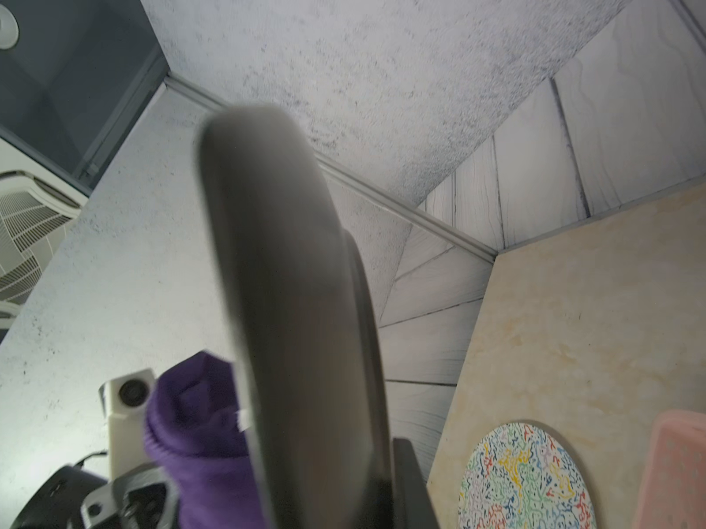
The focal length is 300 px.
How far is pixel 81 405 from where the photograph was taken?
555 millimetres

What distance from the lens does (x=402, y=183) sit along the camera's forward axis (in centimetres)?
72.2

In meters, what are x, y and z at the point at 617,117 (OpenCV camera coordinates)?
(0.359, -0.185, 0.414)

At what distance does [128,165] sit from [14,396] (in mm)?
461

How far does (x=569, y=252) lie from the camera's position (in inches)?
22.22

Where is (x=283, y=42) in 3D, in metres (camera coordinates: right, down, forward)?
(-0.116, -0.344, 0.513)

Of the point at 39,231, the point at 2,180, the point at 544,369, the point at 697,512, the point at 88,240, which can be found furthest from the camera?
the point at 39,231

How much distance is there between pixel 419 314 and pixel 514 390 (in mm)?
278

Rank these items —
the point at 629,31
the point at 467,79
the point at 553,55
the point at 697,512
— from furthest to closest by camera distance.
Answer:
1. the point at 467,79
2. the point at 553,55
3. the point at 629,31
4. the point at 697,512

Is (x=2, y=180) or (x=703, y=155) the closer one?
(x=703, y=155)

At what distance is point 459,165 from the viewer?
23.91 inches

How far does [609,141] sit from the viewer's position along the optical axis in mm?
445

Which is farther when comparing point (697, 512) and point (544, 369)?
point (544, 369)

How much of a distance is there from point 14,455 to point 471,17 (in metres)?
0.986

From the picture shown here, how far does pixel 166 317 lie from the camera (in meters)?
0.616

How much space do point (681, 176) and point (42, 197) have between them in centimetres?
228.3

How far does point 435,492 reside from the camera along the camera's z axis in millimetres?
611

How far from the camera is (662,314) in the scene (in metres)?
0.382

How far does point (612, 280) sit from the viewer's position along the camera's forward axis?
1.520 feet

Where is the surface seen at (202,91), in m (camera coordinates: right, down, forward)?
(-0.339, -0.361, 0.683)

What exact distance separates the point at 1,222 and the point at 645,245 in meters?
2.224

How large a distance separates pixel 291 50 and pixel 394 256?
46.2cm

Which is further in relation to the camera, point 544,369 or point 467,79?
point 544,369
